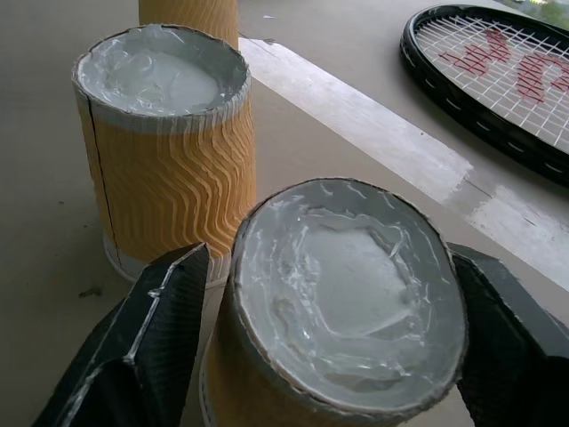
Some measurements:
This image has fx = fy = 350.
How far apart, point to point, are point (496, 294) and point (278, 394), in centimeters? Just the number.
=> 4.6
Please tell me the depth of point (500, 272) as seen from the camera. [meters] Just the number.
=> 0.072
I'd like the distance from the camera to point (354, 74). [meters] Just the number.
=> 0.271
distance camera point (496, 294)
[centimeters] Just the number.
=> 6.7
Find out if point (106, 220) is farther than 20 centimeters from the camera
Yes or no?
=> no
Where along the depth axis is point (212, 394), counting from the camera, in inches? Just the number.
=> 3.8
